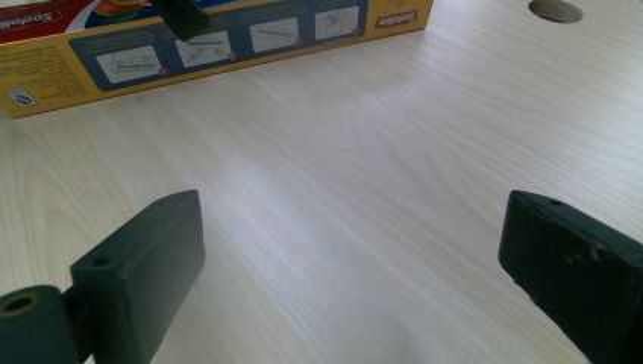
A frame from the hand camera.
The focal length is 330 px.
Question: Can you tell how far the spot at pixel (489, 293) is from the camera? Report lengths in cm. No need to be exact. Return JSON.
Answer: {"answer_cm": 16}

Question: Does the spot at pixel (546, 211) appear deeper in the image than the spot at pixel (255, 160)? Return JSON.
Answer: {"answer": false}

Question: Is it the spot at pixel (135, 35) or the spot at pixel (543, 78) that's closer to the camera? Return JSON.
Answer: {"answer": "spot at pixel (135, 35)"}

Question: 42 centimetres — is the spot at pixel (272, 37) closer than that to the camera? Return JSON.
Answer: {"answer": true}

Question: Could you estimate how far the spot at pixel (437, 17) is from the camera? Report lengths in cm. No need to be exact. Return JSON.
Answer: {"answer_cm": 31}

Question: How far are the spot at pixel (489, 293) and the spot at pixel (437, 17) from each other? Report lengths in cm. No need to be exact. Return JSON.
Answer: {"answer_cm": 26}

